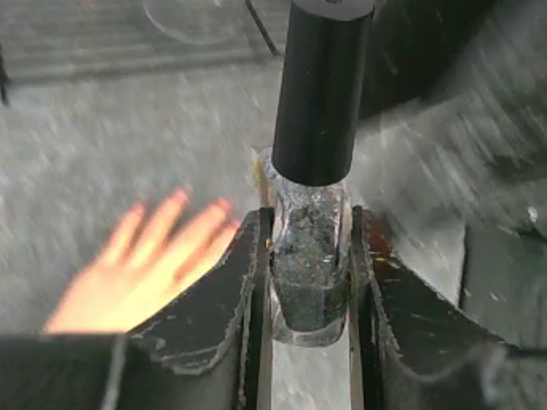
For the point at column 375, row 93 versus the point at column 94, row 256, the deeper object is the point at column 94, row 256.
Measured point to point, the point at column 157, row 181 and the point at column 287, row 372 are 0.16 meters apart.
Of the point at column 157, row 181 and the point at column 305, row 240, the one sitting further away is the point at column 157, row 181.
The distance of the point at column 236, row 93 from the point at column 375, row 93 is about 0.39 meters.
